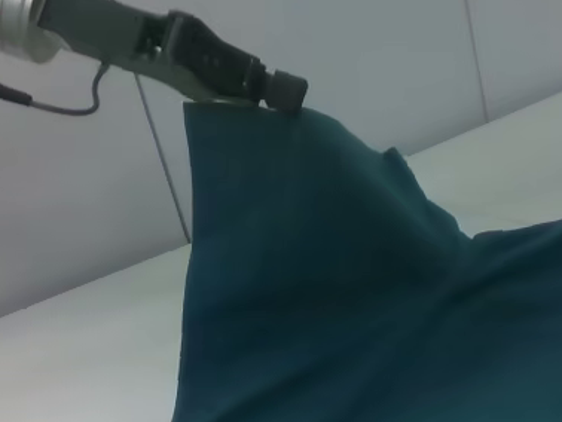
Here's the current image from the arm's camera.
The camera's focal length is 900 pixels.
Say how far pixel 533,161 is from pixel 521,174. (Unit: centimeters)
3.4 cm
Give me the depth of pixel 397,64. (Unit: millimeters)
993 mm
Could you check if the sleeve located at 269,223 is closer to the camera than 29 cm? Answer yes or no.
no
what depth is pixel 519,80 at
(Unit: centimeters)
106.8 cm
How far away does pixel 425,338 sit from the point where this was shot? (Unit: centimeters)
55.5 cm
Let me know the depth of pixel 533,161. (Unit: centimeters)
85.8 cm
